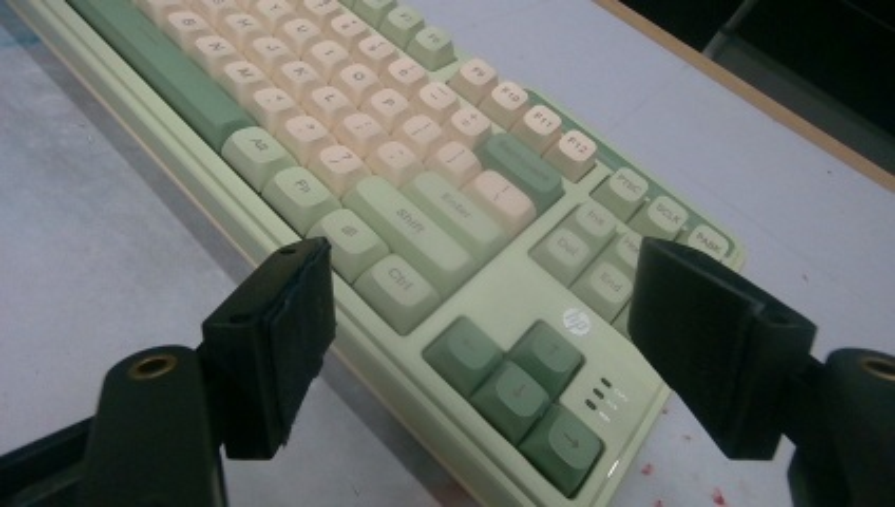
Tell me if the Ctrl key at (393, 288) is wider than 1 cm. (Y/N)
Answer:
Y.
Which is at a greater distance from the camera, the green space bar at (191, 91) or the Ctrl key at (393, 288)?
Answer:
The green space bar.
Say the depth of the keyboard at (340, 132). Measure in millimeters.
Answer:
Approximately 175 mm.
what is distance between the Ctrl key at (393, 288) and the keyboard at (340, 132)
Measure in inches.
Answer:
Approximately 2.8 in.
